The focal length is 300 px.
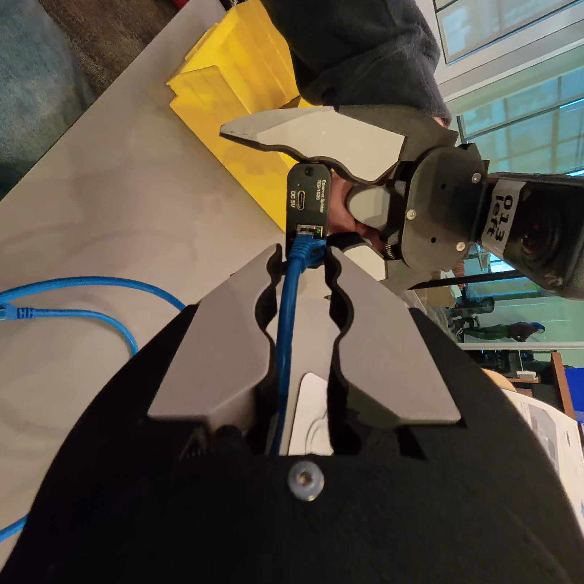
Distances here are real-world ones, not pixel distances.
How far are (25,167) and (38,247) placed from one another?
0.322 ft

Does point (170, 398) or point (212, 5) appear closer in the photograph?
point (170, 398)

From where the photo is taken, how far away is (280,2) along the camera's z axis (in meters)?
0.206

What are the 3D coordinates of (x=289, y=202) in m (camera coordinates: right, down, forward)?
(0.000, -0.045, 0.144)

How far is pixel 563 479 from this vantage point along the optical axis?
486mm

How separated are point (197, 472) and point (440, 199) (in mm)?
172

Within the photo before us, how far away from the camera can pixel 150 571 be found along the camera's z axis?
0.043m

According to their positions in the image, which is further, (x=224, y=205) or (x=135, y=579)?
(x=224, y=205)

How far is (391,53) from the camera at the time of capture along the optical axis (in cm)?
19.8

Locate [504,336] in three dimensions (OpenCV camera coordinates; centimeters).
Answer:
(352.9, 70.0, 476.8)

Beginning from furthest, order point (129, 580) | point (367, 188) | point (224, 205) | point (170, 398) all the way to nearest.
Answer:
point (224, 205), point (367, 188), point (170, 398), point (129, 580)

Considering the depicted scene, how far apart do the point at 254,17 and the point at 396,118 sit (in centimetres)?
44.3

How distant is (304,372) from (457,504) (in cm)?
52.1

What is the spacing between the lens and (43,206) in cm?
26.4

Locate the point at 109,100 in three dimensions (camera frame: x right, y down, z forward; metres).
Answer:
(-0.195, -0.209, 0.317)

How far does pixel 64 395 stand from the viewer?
26.6 cm

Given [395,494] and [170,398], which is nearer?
[395,494]

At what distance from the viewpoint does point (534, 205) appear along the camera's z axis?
0.123 meters

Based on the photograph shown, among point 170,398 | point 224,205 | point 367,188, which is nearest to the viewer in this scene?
point 170,398

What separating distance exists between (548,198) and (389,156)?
0.238 feet

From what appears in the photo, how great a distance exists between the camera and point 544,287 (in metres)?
0.115

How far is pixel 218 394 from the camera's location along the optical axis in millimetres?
70

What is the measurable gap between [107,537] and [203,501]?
0.014m
